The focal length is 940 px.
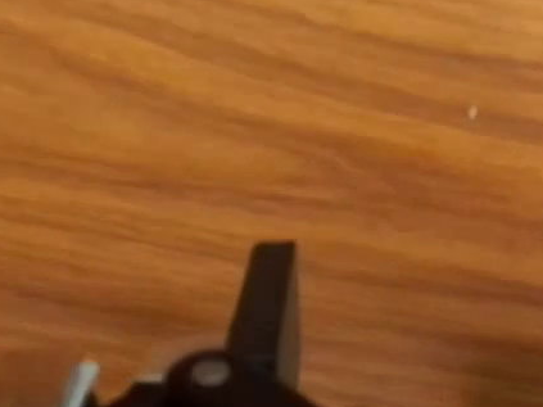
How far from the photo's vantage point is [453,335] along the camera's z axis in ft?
0.78

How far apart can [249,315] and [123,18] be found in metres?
0.12

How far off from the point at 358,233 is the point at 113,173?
6.3 centimetres

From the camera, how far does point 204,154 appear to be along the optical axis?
0.778 ft

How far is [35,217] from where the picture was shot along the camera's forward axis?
0.807ft

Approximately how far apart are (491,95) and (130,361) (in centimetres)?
11.5

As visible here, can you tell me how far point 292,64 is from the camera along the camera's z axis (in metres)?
0.23

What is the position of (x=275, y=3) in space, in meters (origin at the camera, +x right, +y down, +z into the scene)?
(0.001, -0.049, 0.228)

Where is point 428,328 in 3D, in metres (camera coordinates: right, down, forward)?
(0.040, 0.032, 0.239)

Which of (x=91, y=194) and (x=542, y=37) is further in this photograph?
(x=91, y=194)

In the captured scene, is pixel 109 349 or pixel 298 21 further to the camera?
pixel 109 349

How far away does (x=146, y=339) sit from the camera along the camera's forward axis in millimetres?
250

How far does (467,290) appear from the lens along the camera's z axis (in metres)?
0.23

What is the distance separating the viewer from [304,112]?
23.2cm

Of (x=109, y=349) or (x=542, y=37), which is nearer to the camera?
(x=542, y=37)

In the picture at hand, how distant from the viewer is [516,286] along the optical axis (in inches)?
9.18

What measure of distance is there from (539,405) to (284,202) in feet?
0.28

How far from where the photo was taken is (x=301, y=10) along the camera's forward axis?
0.746 ft

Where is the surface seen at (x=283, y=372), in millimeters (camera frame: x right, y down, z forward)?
(2, 23, 128)

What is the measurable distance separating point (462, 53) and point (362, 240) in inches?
2.09

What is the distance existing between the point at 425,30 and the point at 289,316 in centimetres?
10.9
